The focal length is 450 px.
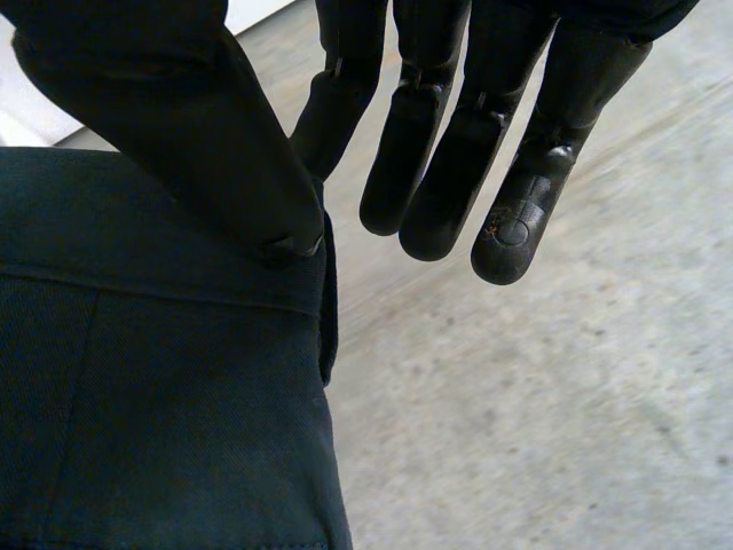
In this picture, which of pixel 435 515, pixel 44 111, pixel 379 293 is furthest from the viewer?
pixel 44 111

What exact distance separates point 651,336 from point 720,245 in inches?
6.03

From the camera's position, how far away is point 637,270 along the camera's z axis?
58.0cm

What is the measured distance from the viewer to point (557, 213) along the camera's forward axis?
0.623 meters

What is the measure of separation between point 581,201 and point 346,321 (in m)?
0.366

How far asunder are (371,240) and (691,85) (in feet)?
1.685

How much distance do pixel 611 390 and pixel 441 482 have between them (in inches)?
9.21

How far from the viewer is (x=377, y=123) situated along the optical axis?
72.2 cm

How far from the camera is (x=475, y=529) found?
0.522 meters

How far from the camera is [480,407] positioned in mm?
563

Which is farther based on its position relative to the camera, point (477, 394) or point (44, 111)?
point (44, 111)

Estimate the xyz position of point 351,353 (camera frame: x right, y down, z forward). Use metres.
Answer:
(-0.016, 0.112, 0.614)

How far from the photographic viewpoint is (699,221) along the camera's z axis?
0.585 m

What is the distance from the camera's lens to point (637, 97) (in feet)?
2.151

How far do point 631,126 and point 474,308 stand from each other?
1.158 ft

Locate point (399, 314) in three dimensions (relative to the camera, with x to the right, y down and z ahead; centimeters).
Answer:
(5.0, 5.9, 61.9)

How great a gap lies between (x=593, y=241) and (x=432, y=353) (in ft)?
0.866

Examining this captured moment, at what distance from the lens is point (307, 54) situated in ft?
2.604

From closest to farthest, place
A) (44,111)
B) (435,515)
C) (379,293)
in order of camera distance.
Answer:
(435,515), (379,293), (44,111)

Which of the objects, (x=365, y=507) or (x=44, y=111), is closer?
(x=365, y=507)

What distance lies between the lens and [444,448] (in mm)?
556

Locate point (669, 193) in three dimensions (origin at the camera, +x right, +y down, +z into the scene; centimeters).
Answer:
(41.4, -10.6, 60.4)
